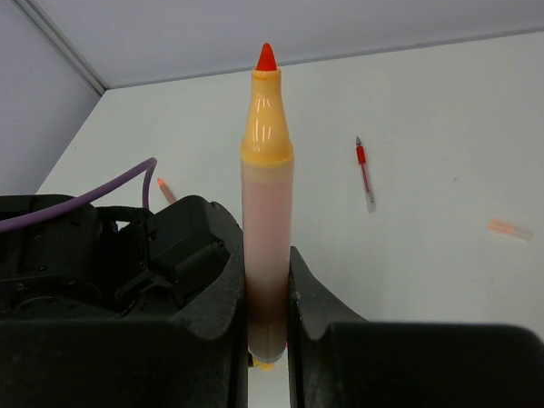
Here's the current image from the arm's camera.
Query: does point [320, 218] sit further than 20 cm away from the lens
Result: yes
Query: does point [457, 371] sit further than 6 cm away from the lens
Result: no
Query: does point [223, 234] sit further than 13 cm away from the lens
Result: yes
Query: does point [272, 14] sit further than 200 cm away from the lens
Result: no
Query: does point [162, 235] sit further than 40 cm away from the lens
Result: no
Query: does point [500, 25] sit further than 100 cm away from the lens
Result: no
